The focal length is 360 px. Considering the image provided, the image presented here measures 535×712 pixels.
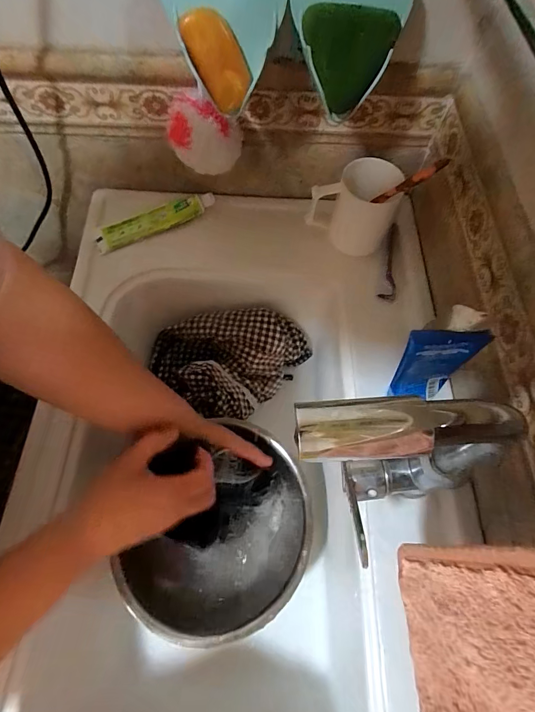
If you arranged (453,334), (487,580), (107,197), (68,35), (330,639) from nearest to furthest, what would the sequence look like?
(487,580) < (453,334) < (68,35) < (330,639) < (107,197)

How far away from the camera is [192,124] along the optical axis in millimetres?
369

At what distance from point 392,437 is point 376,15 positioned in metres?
0.336

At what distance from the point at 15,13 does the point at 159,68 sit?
136 mm

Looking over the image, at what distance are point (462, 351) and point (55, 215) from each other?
2.038 feet

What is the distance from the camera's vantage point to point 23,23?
0.349 meters

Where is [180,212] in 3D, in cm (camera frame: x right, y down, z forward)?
(-12.1, -20.4, 50.0)

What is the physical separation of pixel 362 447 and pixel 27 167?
59.5 cm

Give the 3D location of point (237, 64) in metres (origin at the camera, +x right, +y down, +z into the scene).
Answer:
(-0.026, -0.260, 0.304)

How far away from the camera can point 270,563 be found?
0.477 metres

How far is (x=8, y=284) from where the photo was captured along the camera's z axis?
0.870 ft

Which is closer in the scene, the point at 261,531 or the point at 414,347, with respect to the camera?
the point at 414,347

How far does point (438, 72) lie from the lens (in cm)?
36.4

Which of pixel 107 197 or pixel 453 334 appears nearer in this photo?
pixel 453 334

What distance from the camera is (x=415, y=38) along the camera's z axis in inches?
12.90

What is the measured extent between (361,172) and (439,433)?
383mm

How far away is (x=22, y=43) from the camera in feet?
1.195

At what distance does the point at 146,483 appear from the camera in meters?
0.341

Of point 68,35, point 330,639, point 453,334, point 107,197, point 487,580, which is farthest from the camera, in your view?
point 107,197

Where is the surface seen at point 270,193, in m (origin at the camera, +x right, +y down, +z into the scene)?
(0.005, -0.247, 0.528)

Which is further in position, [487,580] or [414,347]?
[414,347]

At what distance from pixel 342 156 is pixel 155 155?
0.256 metres

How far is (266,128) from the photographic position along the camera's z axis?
0.436m
